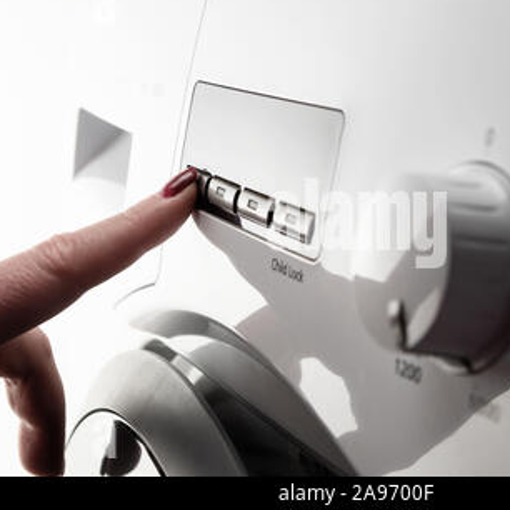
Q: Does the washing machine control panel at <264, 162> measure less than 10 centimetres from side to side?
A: Yes
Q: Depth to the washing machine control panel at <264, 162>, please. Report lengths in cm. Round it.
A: 35 centimetres
